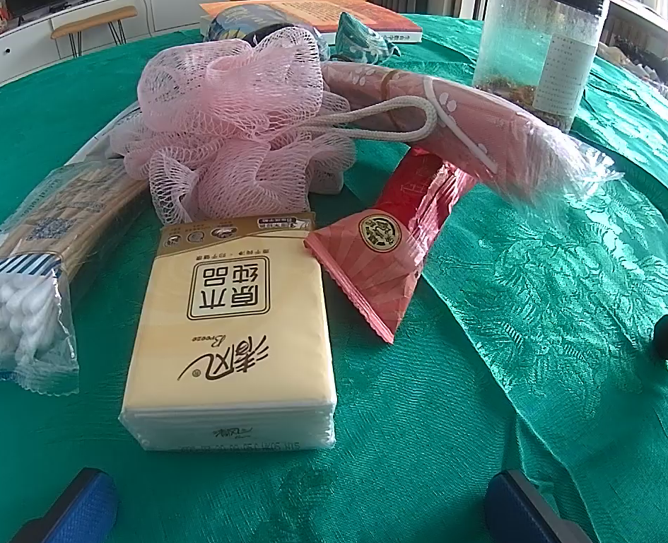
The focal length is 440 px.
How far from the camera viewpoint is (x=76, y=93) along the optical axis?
31.9 cm

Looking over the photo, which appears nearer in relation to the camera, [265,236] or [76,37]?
[265,236]

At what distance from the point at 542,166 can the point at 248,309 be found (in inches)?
3.61

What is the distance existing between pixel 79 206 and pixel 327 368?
0.387 feet

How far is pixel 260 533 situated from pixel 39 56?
2.854 metres

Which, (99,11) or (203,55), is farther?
(99,11)

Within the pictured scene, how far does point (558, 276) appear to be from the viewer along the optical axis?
17.1 centimetres

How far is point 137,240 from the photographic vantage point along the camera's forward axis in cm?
17.2

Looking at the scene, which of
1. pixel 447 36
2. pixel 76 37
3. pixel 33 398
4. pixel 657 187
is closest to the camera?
pixel 33 398

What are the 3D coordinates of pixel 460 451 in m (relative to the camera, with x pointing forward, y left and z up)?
(0.114, -0.037, -0.050)

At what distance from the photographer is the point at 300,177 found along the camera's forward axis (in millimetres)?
146

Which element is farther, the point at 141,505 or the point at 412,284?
the point at 412,284

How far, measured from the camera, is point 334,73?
179mm

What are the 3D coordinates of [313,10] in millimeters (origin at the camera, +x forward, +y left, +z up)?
(426, 16, 296)

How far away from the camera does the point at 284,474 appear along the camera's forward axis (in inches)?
4.21

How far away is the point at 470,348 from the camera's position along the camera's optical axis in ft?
0.464

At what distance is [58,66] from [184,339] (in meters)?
0.486

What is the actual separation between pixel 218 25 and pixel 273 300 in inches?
10.82

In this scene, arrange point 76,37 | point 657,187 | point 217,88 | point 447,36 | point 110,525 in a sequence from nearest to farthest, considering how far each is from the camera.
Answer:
point 110,525 < point 217,88 < point 657,187 < point 447,36 < point 76,37

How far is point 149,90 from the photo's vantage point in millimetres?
143

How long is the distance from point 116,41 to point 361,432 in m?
2.740

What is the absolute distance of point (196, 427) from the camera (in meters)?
0.099

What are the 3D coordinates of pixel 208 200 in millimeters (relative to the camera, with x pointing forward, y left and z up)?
(143, 42, 25)
